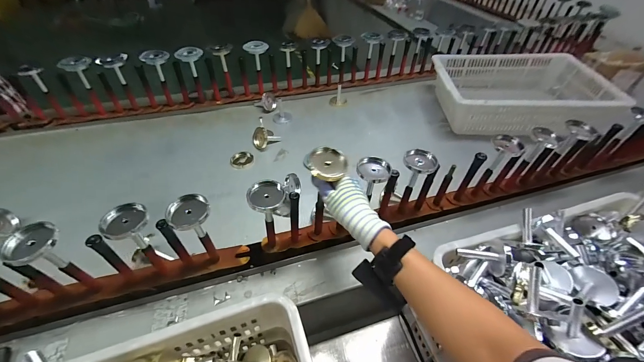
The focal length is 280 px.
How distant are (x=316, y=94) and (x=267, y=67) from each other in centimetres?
20.6

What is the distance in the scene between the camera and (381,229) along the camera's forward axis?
0.396m

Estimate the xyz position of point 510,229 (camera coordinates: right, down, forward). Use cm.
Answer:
(34.8, 9.1, 51.5)

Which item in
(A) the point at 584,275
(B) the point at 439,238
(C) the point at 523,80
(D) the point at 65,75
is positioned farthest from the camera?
(C) the point at 523,80

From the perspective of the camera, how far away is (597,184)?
0.748 metres

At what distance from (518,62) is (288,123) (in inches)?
32.50

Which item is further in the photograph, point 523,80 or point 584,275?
point 523,80

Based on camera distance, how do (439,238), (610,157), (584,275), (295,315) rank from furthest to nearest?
(610,157), (439,238), (584,275), (295,315)

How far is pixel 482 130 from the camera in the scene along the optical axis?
2.830 feet

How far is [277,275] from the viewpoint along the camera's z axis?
1.850ft

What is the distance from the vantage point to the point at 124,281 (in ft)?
1.643

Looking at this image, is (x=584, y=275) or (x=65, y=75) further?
(x=65, y=75)

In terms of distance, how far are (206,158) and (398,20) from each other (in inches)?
83.88

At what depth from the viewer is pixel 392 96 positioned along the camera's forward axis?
106.2 centimetres

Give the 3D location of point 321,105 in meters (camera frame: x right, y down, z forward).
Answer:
(-0.003, -0.277, 1.022)

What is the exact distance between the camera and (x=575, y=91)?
0.889 meters

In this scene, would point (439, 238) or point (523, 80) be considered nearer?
point (439, 238)

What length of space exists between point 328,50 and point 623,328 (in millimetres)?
964

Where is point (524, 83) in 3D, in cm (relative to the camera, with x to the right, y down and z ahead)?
(73.3, -35.3, 101.1)

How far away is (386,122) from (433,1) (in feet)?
5.102

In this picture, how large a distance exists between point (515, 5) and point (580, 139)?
1.369 metres

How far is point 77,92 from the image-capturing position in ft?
2.781

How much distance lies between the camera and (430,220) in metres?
0.646
